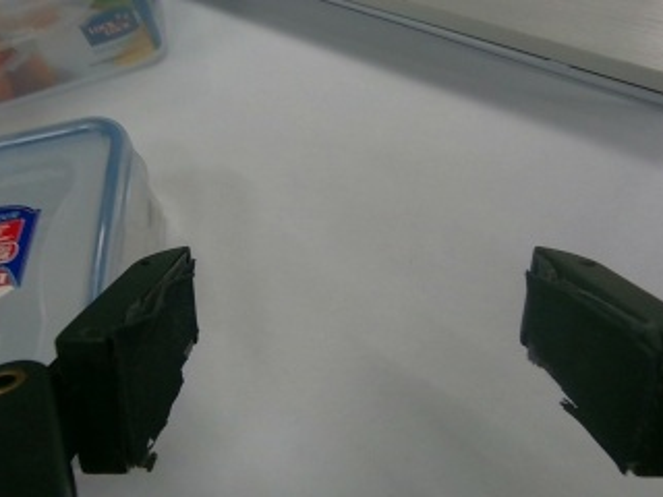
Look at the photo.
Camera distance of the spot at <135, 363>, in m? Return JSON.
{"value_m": 0.068}

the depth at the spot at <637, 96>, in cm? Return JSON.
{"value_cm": 21.0}

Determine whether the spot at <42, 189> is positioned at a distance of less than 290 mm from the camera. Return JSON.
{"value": true}

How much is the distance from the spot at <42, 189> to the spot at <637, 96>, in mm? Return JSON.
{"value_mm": 253}

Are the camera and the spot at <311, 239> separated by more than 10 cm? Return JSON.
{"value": true}

